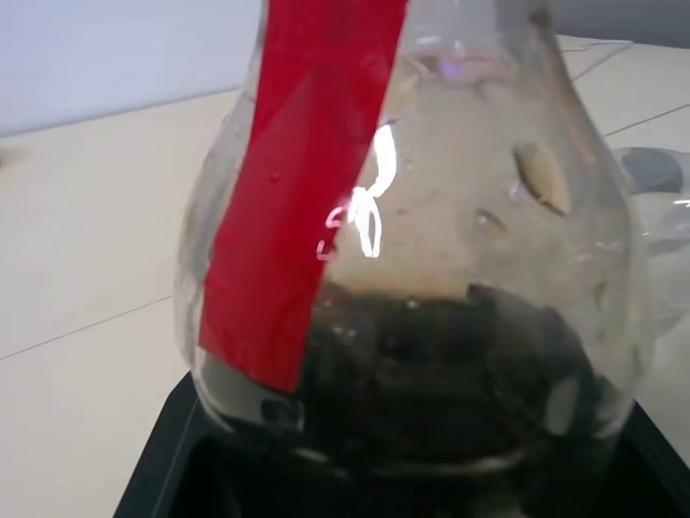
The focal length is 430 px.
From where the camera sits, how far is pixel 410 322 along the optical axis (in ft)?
0.487

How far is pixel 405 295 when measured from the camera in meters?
0.180

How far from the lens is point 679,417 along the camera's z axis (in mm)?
142

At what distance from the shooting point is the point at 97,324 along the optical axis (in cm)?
21.3

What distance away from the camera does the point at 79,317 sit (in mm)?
218

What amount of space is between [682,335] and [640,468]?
133 millimetres

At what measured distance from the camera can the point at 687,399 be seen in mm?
146

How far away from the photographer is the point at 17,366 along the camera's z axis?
19.5cm

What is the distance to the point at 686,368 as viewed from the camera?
0.155 m

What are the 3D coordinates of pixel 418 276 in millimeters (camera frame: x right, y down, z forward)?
(32, 7, 185)

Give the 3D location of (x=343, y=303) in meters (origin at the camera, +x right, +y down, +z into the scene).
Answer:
(0.000, 0.016, 0.156)

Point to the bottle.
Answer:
[411,269]
